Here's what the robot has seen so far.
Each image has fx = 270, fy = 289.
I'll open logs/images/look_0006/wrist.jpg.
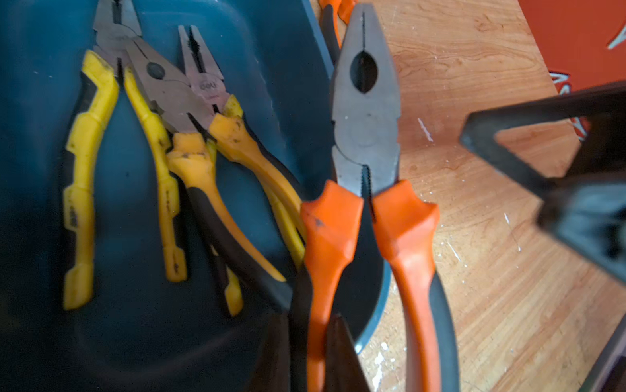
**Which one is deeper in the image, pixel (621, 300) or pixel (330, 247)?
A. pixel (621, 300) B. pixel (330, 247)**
A

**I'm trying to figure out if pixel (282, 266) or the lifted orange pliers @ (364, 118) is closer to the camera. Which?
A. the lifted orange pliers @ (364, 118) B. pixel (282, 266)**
A

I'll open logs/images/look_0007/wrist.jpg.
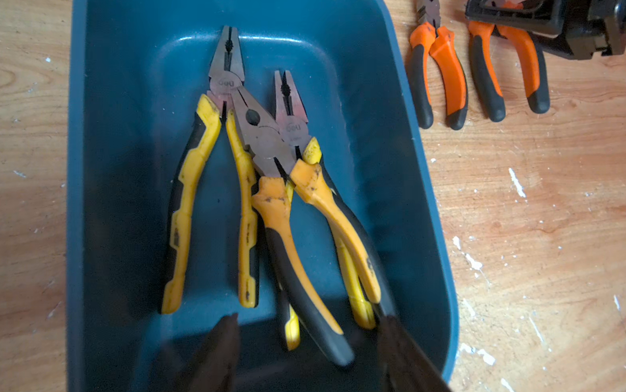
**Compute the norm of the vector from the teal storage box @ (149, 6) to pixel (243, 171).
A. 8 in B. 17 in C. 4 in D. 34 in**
C

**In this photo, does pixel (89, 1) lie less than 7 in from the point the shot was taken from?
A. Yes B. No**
A

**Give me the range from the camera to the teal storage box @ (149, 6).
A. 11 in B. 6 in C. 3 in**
B

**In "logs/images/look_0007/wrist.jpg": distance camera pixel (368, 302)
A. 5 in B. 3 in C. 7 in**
C

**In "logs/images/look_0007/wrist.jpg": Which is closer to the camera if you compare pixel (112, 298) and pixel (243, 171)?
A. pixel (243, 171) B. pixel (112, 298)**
B

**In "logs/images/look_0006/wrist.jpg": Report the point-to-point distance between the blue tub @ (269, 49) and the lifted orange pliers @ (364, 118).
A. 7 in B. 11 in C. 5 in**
C

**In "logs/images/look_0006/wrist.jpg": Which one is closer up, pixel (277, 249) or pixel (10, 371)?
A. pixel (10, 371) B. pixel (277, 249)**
A

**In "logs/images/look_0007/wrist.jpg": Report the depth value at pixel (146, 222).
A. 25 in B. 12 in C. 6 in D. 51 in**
C

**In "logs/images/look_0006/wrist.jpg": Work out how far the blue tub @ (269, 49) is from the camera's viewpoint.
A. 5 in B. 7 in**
B

